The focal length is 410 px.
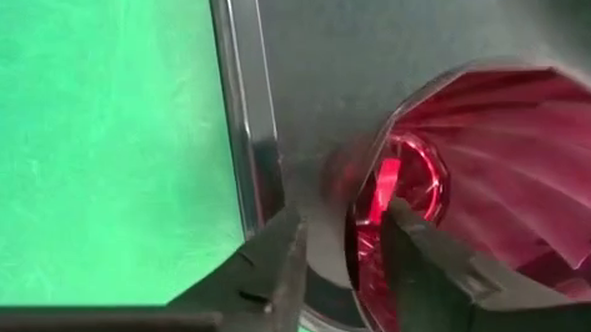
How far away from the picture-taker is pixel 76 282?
7.99 inches

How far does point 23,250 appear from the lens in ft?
0.657

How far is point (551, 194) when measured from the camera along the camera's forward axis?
0.131 meters

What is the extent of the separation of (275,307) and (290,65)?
0.161 m

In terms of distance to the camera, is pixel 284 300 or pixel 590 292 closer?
pixel 284 300

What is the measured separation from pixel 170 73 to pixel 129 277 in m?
0.103

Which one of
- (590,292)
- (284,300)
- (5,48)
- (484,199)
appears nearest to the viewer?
(284,300)

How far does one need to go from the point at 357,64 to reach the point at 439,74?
4.4cm

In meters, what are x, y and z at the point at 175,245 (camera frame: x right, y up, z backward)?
(-0.059, -0.039, -0.206)

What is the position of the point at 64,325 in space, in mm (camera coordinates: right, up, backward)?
(-20, -14, -36)

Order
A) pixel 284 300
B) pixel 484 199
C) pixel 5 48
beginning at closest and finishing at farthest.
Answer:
pixel 284 300 < pixel 484 199 < pixel 5 48

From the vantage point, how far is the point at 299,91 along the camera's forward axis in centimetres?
20.6

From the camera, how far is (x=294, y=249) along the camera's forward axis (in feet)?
0.254

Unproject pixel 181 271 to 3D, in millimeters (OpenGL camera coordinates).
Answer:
(-56, -52, -207)

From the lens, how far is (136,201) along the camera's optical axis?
203 mm

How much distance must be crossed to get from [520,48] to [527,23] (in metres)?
0.015

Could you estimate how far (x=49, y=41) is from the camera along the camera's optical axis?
19.6 cm

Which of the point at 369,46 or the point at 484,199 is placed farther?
the point at 369,46

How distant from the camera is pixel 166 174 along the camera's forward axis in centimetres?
20.4

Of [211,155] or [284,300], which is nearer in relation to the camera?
[284,300]

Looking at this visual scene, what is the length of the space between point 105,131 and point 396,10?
6.22 inches

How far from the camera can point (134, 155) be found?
0.202 meters
